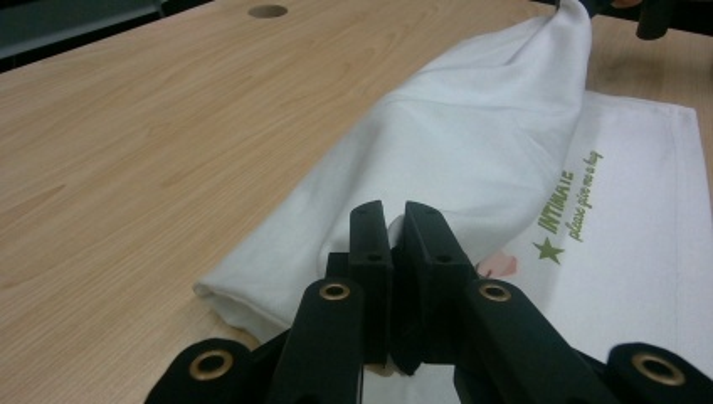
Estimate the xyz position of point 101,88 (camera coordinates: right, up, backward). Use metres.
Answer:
(-0.226, 0.101, -0.321)

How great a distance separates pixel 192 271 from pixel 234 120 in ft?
0.47

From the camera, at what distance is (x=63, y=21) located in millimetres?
1444

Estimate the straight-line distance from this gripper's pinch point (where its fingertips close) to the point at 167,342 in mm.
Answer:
121

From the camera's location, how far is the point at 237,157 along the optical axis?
25.7cm

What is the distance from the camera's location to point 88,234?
0.21 m

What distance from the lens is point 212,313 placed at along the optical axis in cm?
17.5

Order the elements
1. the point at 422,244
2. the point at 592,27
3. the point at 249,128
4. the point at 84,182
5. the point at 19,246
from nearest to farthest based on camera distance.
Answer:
1. the point at 422,244
2. the point at 19,246
3. the point at 84,182
4. the point at 249,128
5. the point at 592,27

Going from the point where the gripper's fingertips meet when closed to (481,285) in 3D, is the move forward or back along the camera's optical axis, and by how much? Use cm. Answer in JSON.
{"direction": "back", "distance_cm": 4.1}

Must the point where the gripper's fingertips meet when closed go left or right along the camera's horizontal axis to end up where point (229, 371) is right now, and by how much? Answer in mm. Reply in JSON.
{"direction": "left", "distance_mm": 29}

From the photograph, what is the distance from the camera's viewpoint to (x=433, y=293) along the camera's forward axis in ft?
0.24

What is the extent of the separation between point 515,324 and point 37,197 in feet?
0.92

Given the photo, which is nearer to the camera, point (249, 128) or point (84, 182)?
point (84, 182)

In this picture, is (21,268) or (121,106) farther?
(121,106)

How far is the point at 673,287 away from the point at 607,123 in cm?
15.6

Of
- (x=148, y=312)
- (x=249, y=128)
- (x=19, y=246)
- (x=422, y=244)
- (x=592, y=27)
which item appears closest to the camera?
(x=422, y=244)

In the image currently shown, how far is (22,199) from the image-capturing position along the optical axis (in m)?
0.23

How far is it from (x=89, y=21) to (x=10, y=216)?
5.763 feet

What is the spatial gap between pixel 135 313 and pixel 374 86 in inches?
10.02

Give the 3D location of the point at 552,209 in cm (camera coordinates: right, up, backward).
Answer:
(12.1, -0.4, -22.5)

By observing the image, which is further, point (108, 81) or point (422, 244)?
point (108, 81)

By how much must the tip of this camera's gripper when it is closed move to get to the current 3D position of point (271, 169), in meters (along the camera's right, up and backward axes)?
(-0.068, 0.030, -0.136)

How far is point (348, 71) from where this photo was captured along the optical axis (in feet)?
1.15

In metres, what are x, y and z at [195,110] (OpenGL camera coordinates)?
(-0.132, 0.076, -0.299)

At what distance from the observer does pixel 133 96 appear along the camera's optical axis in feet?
1.02

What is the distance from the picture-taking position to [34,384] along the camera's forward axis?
0.15 meters

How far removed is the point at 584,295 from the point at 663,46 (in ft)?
1.30
